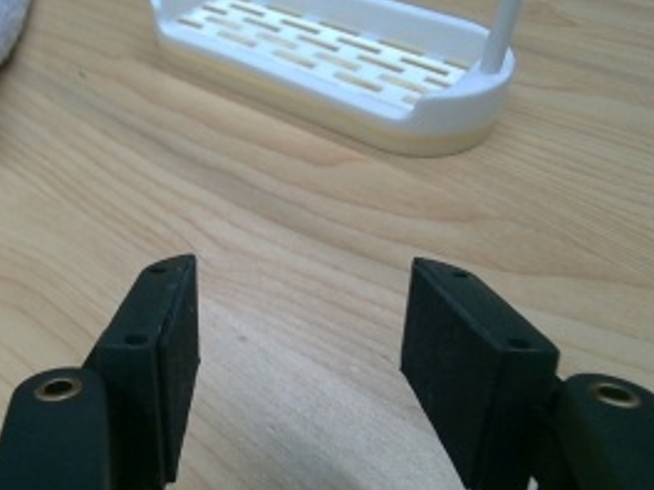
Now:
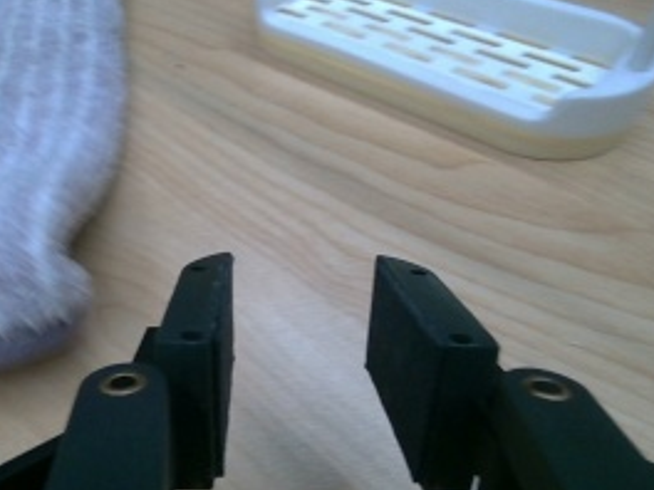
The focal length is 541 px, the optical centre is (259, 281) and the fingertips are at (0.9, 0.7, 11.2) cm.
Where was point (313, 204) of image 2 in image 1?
[196, 202]
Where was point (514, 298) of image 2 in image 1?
[373, 282]
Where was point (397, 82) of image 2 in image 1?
[282, 87]
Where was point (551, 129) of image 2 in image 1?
[415, 127]
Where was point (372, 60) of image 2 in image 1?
[261, 67]
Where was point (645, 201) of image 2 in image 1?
[500, 191]
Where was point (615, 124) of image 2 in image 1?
[475, 122]
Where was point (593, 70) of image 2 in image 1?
[459, 73]
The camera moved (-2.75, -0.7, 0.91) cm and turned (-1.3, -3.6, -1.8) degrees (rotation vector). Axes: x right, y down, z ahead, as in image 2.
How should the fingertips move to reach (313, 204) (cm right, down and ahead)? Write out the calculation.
Match in image 1: (196, 202)
Lens distortion: small
Without the rotation = (196, 202) rotated by (1.3, 3.6, 1.8) degrees = (233, 188)
Shift in x = 233 − 313 = -80 px
Pixels from centre = 233 − 259 = -26 px
Depth = (focal length × move right − pixels from centre × move ahead) / shift = (541 × (-2.75) − (-26) × 0.91) / (-80) = (-1487.75 − (-23.66)) / (-80) = -1464.09 / (-80) = 18.3 cm
Right of the camera = (x − centre x) × depth / focal length = (313 − 259) × 18.3 / 541 = 1.8 cm
Down from the camera = (y − centre y) × depth / focal length = (204 − 281) × 18.3 / 541 = -2.6 cm
Offset = (right, down, depth) − fingertips = (1.8, -2.6, 18.3) − (0.9, 0.7, 11.2) = (0.9, -3.3, 7.1) cm
If I closed now, would that point be between the fingertips? no
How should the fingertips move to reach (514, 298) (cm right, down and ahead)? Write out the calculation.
Match in image 1: (373, 282)
Lens distortion: small
Without the rotation = (373, 282) rotated by (1.3, 3.6, 1.8) degrees = (409, 274)
Shift in x = 409 − 514 = -105 px
Pixels from centre = 409 − 259 = 150 px
Depth = (focal length × move right − pixels from centre × move ahead) / shift = (541 × (-2.75) − 150 × 0.91) / (-105) = (-1487.75 − 136.5) / (-105) = -1624.25 / (-105) = 15.5 cm
Right of the camera = (x − centre x) × depth / focal length = (514 − 259) × 15.5 / 541 = 7.3 cm
Down from the camera = (y − centre y) × depth / focal length = (298 − 281) × 15.5 / 541 = 0.5 cm
Offset = (right, down, depth) − fingertips = (7.3, 0.5, 15.5) − (0.9, 0.7, 11.2) = (6.4, -0.2, 4.3) cm
If I closed now, would that point be between the fingertips? no
